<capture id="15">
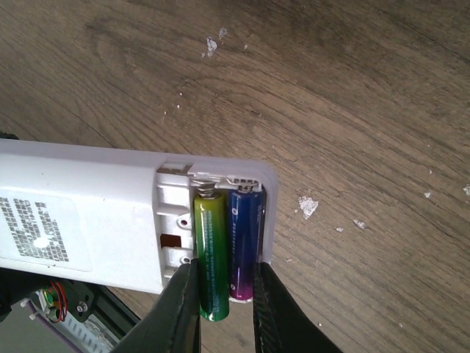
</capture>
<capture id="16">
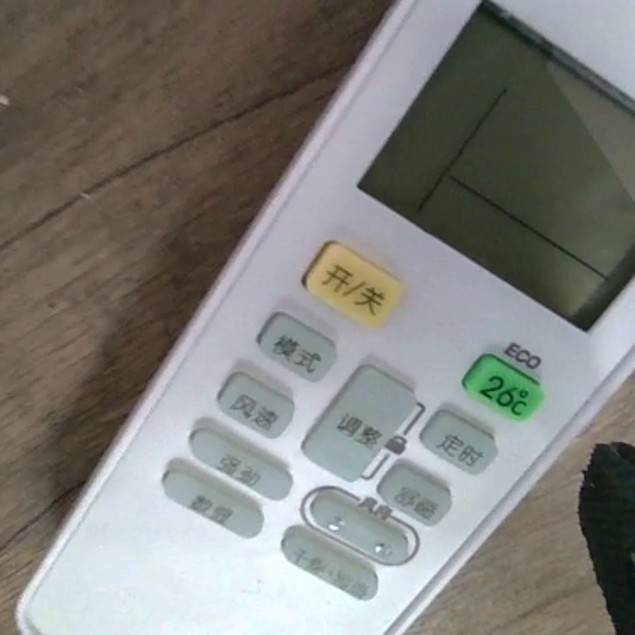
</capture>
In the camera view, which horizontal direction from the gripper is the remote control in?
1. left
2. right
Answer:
2. right
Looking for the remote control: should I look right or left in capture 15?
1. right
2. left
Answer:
2. left
